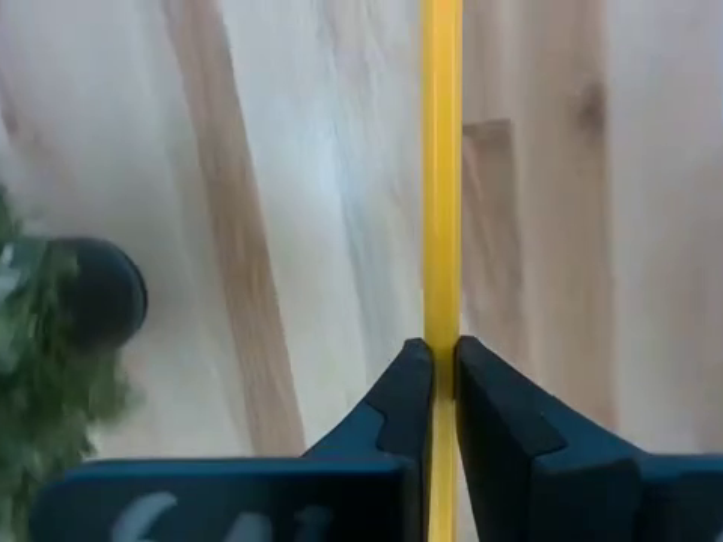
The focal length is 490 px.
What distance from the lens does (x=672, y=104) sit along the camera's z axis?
217mm

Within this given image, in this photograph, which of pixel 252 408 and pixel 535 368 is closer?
pixel 535 368

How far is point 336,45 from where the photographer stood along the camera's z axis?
0.237 metres

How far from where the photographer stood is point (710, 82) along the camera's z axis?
0.694ft

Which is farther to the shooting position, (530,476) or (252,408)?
(252,408)

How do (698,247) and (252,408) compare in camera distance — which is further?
(252,408)

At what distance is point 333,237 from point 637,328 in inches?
6.54

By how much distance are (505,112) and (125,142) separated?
0.197 m

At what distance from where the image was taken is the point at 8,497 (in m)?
0.138

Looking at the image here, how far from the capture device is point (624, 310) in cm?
24.3

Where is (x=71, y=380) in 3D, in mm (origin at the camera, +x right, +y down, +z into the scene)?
(-90, 34, 157)

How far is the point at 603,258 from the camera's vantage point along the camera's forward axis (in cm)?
23.8

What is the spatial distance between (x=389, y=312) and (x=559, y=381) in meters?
0.100

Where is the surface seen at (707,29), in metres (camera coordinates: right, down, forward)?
(0.155, -0.108, 0.207)

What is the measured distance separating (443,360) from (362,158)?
0.170 meters

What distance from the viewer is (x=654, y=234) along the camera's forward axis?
0.231 m

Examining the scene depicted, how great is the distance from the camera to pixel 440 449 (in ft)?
0.322
